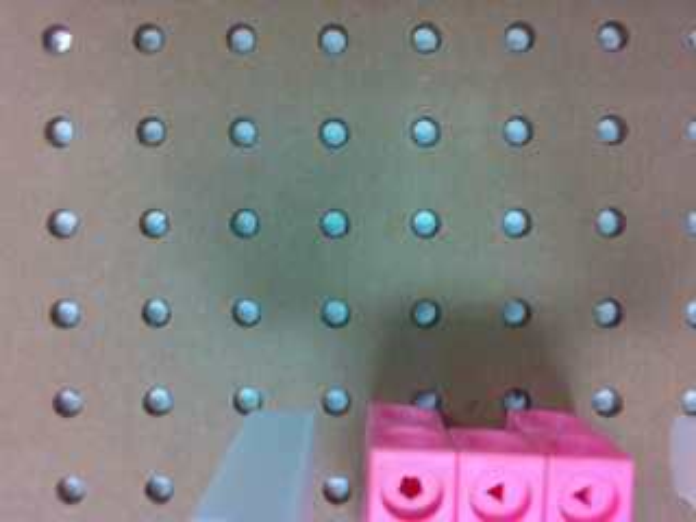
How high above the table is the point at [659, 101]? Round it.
approximately 0 cm
